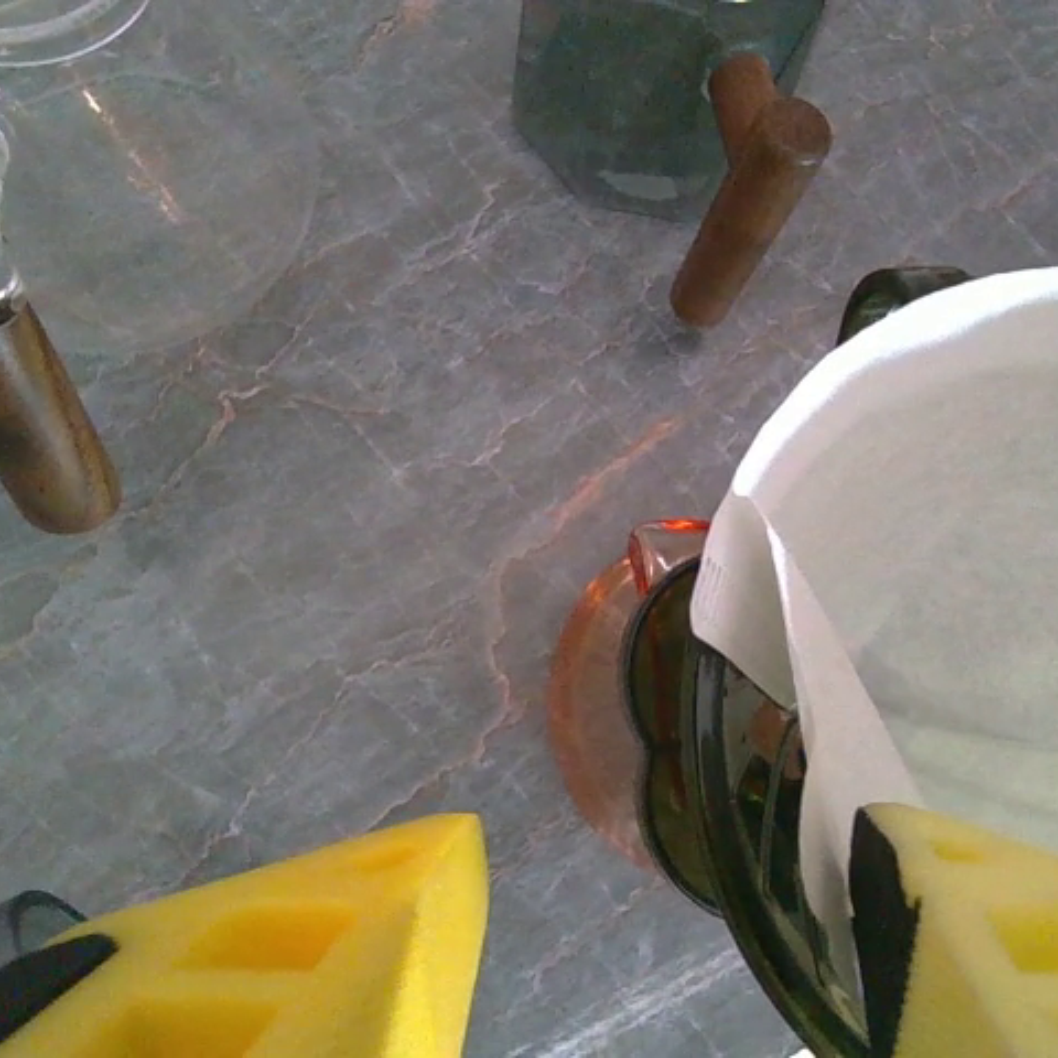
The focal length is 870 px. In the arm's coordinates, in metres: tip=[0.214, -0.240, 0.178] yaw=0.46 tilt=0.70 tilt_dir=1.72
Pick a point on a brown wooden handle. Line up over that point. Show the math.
Brown wooden handle: at (20, 408)
Spot straight below the gripper: (528, 766)
Offset right in the picture ≈ -0.113 m
Offset up in the picture ≈ 0.078 m
Picture right, in the arm's axes = (cos(yaw), sin(yaw)) = (cos(0.46), sin(0.46)) = (0.896, 0.444)
Picture up, in the arm's axes = (-sin(yaw), cos(yaw)) = (-0.444, 0.896)
Move = offset right * picture right + offset up * picture up = -0.113 * (0.896, 0.444) + 0.078 * (-0.444, 0.896) = (-0.136, 0.020) m
Target = tip + move = (0.214, -0.240) + (-0.136, 0.020) = (0.078, -0.220) m
Distance to move = sqrt((-0.136)^2 + 0.020^2) = 0.137 m
Lined up already (within 0.02 m)? 0.137 >= 0.02, so no
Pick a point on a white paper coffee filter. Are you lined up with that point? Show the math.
White paper coffee filter: at (1041, 563)
Spot straight below the gripper: (528, 766)
Offset right in the picture ≈ 0.072 m
Offset up in the picture ≈ 0.039 m
Picture right, in the arm's axes = (cos(yaw), sin(yaw)) = (cos(0.46), sin(0.46)) = (0.896, 0.444)
Picture up, in the arm's axes = (-sin(yaw), cos(yaw)) = (-0.444, 0.896)
Move = offset right * picture right + offset up * picture up = 0.072 * (0.896, 0.444) + 0.039 * (-0.444, 0.896) = (0.047, 0.067) m
Target = tip + move = (0.214, -0.240) + (0.047, 0.067) = (0.261, -0.173) m
Distance to move = sqrt(0.047^2 + 0.067^2) = 0.082 m
Lined up (within 0.02 m)? 0.082 >= 0.02, so no
